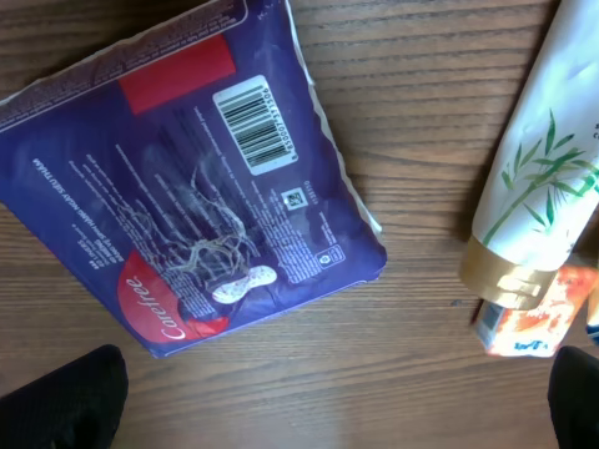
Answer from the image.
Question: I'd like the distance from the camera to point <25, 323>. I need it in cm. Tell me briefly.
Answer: In this image, the depth of point <25, 323> is roughly 26.1 centimetres.

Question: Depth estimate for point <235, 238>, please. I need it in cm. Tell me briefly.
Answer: Point <235, 238> lies at roughly 16.8 centimetres from the camera.

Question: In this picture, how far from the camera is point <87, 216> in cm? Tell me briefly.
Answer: From the viewpoint of this photo, point <87, 216> is 15.7 centimetres away.

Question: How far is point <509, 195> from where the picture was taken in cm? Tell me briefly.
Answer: Point <509, 195> has a depth from the camera of 19.9 centimetres.

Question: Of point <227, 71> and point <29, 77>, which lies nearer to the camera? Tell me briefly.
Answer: Weighing point <227, 71> against point <29, 77> for camera distance, the nearer is point <227, 71>.

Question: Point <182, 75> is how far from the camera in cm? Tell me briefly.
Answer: The z-distance from the camera to point <182, 75> is 13.3 centimetres.

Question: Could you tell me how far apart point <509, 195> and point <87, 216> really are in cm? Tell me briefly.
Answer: A straight line from point <509, 195> to point <87, 216> would be 19.1 centimetres long.

